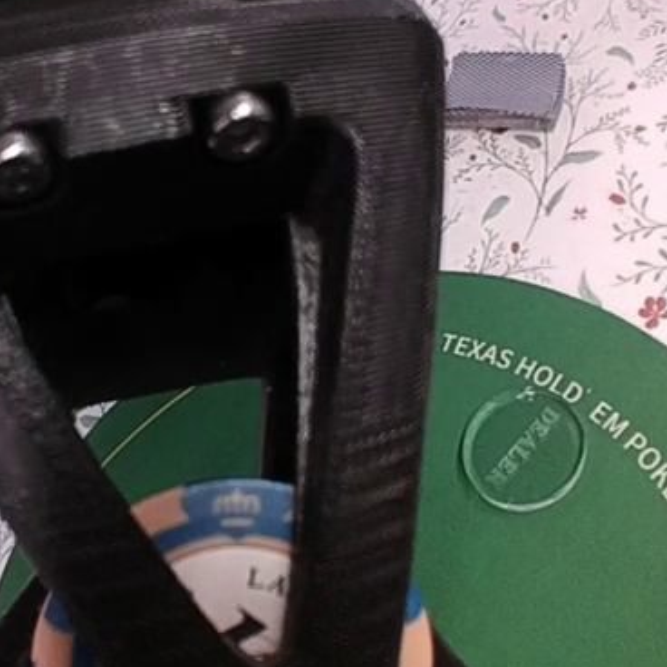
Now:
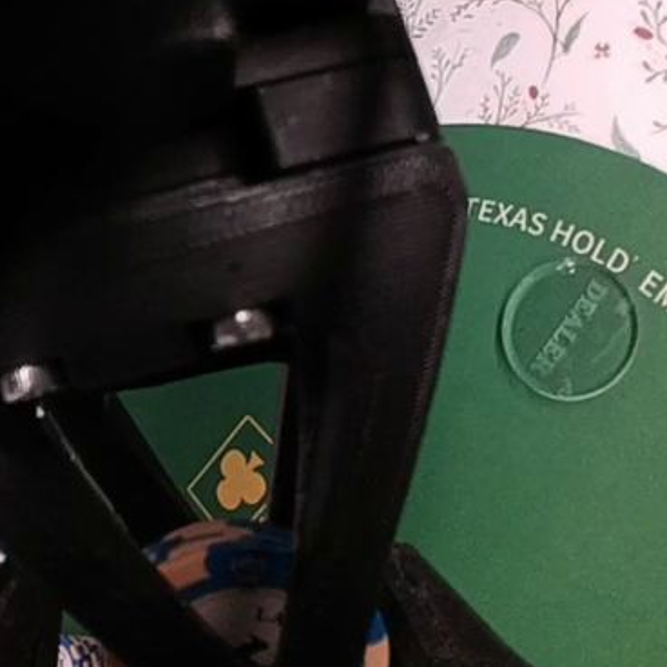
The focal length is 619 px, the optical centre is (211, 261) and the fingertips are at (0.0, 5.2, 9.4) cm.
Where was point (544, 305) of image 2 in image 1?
[502, 427]
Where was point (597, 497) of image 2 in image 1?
[538, 596]
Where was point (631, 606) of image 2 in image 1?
out of view
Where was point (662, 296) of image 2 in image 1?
[610, 423]
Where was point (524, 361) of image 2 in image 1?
[480, 474]
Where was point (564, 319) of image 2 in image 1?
[519, 439]
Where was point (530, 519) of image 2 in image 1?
[475, 614]
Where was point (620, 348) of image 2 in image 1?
[567, 466]
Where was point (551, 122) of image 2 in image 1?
[528, 273]
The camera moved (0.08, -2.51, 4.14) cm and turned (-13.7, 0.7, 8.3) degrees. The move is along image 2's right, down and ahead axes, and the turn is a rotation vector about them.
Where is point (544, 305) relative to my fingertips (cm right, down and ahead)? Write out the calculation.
Match in image 1: (502, 427)
Lens distortion: too large to triangulate
Estimated depth ≈ 23.9 cm
Right of the camera ≈ 14.3 cm
Down from the camera ≈ 1.9 cm
From the fingertips = (right, down, depth) - fingertips = (14.3, 1.9, 23.9) - (0.0, 5.2, 9.4) = (14.3, -3.3, 14.5) cm
If I closed now, would that point be between the fingertips? no
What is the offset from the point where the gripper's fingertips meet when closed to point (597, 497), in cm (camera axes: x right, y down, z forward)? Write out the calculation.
Match in image 1: (538, 596)
Lens distortion: too large to triangulate
Estimated depth ≈ 20.0 cm
Right of the camera ≈ 15.2 cm
Down from the camera ≈ 9.3 cm
From the fingertips = (right, down, depth) - fingertips = (15.2, 9.3, 20.0) - (0.0, 5.2, 9.4) = (15.2, 4.1, 10.6) cm
If I closed now, would that point be between the fingertips? no
